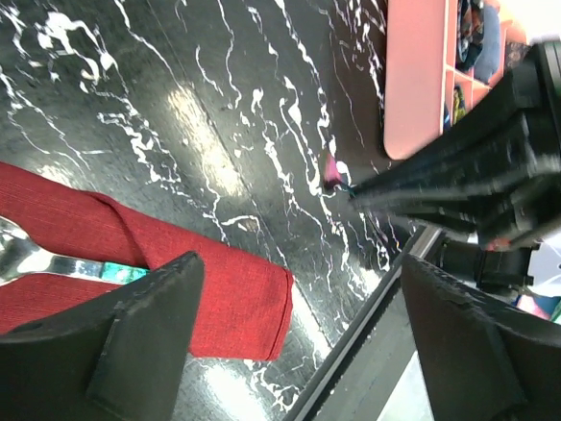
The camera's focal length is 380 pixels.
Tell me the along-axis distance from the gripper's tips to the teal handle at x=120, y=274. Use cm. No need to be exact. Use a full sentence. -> Along where the gripper points, the separation between its tips and the teal handle at x=120, y=274 is 4 centimetres.
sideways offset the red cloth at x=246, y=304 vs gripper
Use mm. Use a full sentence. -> Compared with the fingertips, the red cloth at x=246, y=304 sits off to the side by 51 millimetres left.
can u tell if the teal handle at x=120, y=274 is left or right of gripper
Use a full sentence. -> With the gripper as reference, the teal handle at x=120, y=274 sits to the left.
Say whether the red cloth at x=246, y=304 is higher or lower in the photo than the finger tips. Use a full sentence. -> The red cloth at x=246, y=304 is lower in the photo.
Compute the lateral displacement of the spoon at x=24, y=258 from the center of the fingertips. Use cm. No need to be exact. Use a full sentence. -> The arm's lateral step to align the jaws with the spoon at x=24, y=258 is 16 centimetres left.
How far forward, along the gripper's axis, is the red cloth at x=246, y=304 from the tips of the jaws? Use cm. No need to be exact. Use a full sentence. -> Along the gripper's pointing direction, the red cloth at x=246, y=304 lies ahead of the fingertips by 6 centimetres.
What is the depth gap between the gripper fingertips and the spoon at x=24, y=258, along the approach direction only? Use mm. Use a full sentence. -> The approach-axis offset between the TCP and the spoon at x=24, y=258 is 31 millimetres.
